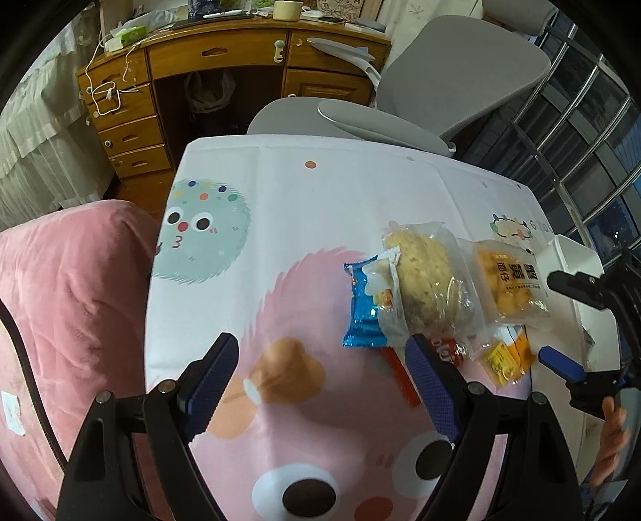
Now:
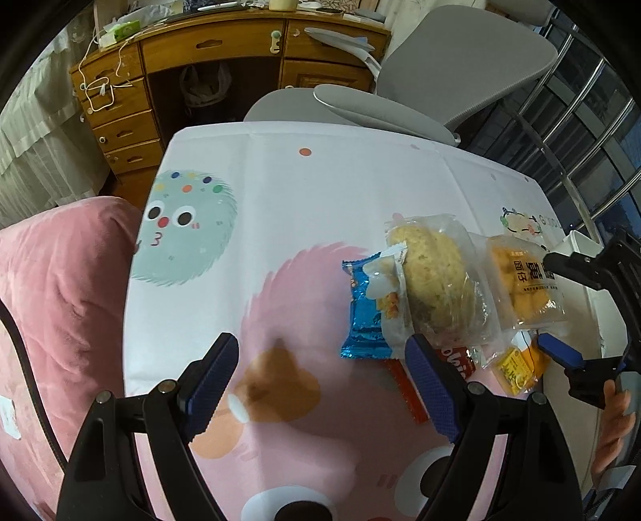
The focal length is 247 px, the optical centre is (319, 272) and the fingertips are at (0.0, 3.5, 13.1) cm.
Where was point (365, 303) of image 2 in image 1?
[364, 299]
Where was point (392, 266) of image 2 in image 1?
[387, 267]
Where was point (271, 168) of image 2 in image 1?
[280, 179]
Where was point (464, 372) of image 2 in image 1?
[452, 361]
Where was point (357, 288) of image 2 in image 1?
[357, 286]
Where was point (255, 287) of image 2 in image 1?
[268, 285]
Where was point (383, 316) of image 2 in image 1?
[380, 310]
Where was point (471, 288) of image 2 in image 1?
[456, 287]
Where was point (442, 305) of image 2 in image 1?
[431, 300]
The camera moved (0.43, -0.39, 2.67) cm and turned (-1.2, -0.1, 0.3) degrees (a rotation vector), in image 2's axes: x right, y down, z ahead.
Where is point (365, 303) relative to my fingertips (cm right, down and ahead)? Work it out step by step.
Match in image 1: (364, 299)
Lens distortion: small
Corrected for the turn = (364, 299) rotated by (1.2, 0.1, -0.3) degrees = (364, 294)
Disparity in y = 294 - 303 = -9 px, too small to triangulate
Depth ≈ 15.4 cm
Right of the camera = (x - centre x) * depth / focal length = (365 - 319) * 15.4 / 247 = 2.9 cm
Down from the camera = (y - centre y) * depth / focal length = (303 - 272) * 15.4 / 247 = 1.9 cm
From the fingertips = (right, down, depth) - fingertips = (2.9, 1.9, 15.4) - (0.0, 3.5, 13.1) = (2.9, -1.6, 2.3) cm
If I closed now, would that point be between the fingertips? no
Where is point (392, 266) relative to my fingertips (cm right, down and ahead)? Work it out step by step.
Match in image 1: (387, 267)
Lens distortion: small
Corrected for the turn = (387, 267) rotated by (1.2, 0.1, -0.3) degrees = (387, 261)
Disparity in x = 387 - 392 = -5 px, too small to triangulate
Depth ≈ 15.6 cm
Right of the camera ≈ 4.8 cm
Down from the camera ≈ -0.4 cm
From the fingertips = (right, down, depth) - fingertips = (4.8, -0.4, 15.6) - (0.0, 3.5, 13.1) = (4.8, -3.9, 2.5) cm
If I closed now, would that point be between the fingertips? no
